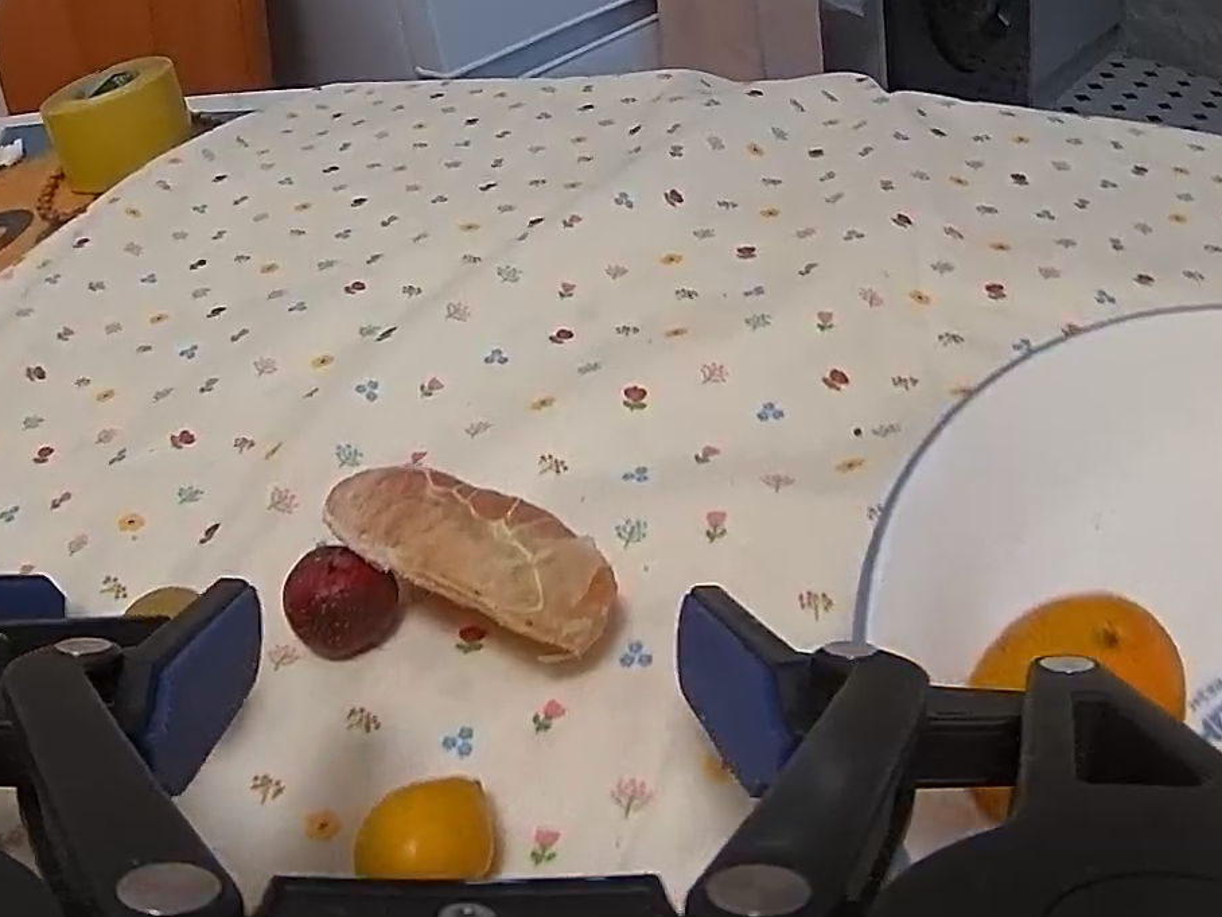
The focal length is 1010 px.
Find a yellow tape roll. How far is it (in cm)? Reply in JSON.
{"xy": [119, 117], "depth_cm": 50.1}
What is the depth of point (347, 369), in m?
0.315
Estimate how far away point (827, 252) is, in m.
0.313
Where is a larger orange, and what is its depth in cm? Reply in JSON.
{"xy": [1106, 628], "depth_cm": 13.6}
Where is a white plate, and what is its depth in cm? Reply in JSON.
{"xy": [1136, 458], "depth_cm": 19.1}
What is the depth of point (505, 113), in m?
0.481
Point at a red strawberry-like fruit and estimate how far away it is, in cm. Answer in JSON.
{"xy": [337, 598], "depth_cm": 21.7}
